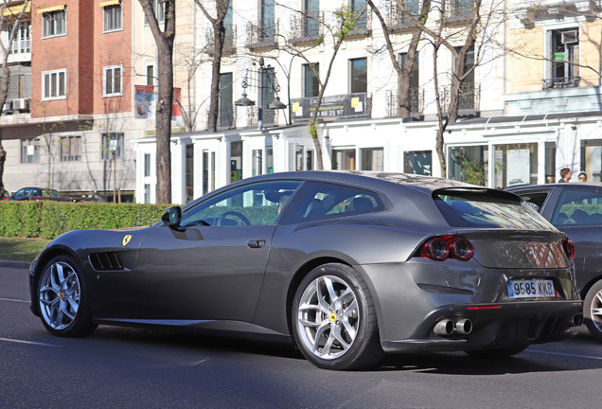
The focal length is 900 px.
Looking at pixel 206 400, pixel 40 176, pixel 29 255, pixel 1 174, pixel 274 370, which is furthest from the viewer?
pixel 40 176

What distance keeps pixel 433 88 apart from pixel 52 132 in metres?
23.6

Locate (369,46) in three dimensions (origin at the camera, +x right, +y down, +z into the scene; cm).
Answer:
(275, -631, 3597)

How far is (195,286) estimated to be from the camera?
22.4ft

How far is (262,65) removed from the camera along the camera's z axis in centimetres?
3469

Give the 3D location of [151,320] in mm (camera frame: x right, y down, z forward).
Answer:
(-1186, 923, 7148)

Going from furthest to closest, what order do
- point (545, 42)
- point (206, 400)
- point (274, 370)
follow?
point (545, 42)
point (274, 370)
point (206, 400)

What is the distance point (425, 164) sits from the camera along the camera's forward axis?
31281mm

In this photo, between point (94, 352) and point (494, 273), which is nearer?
point (494, 273)

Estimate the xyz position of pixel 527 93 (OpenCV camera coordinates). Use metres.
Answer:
(7.67, -3.76, 30.41)

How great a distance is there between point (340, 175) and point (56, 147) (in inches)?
1745

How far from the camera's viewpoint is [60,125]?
4822 cm

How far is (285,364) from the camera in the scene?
250 inches

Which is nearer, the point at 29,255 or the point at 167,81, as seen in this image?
the point at 29,255

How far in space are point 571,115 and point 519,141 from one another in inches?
67.9

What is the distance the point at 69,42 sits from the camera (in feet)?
155

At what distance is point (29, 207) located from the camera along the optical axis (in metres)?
25.4

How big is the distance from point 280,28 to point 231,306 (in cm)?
3279

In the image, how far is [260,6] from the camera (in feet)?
128

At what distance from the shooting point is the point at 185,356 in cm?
669

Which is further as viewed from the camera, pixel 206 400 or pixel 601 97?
pixel 601 97

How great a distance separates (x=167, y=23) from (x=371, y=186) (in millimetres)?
20140

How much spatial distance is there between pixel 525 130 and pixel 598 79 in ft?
11.1
